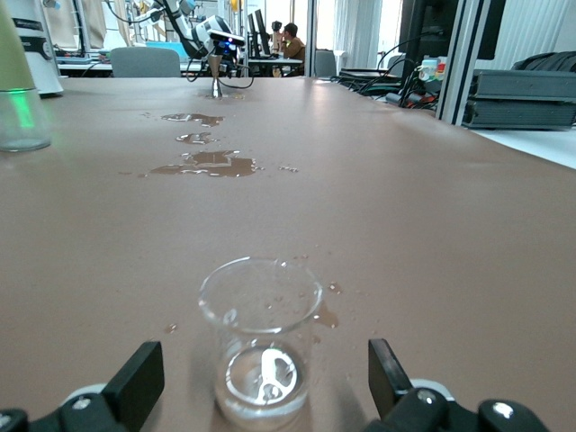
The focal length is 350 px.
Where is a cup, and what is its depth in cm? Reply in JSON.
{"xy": [261, 303], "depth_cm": 22.9}
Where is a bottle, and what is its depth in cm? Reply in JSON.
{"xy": [22, 121], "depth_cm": 50.3}
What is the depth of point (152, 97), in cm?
102.9
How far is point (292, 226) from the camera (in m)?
0.325
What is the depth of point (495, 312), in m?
0.226
